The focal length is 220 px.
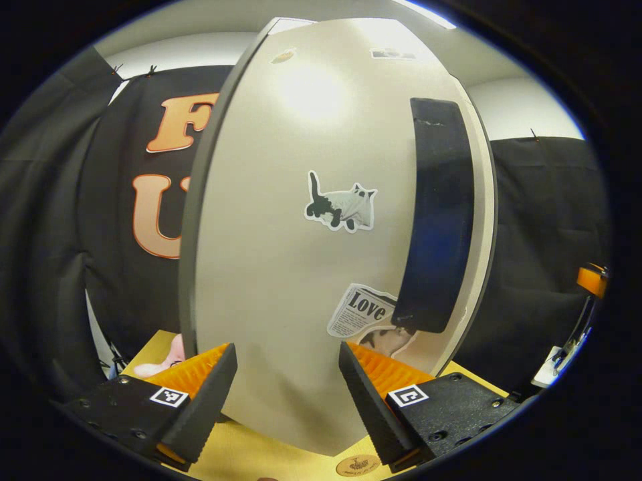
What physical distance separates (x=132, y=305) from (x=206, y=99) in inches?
38.28

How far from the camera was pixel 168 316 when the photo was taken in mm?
594

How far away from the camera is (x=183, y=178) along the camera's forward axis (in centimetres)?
58.8

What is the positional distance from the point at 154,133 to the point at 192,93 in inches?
10.15

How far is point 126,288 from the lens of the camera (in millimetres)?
525

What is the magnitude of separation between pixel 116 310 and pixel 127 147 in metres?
0.738

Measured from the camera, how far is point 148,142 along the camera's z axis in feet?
1.712

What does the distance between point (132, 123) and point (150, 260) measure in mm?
663

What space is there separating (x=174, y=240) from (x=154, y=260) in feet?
0.382

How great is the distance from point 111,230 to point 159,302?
360 millimetres

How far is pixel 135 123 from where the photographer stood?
1.583 feet

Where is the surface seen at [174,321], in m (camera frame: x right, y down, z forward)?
(-0.529, 0.348, 0.602)

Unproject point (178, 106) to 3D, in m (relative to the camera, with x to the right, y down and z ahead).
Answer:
(-0.533, -0.623, 0.544)

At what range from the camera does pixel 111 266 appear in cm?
48.8

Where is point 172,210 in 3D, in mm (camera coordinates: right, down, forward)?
(-493, -121, 584)

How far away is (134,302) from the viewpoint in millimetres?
536

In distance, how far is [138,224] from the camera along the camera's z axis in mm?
541

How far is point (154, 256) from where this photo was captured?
56.9 cm
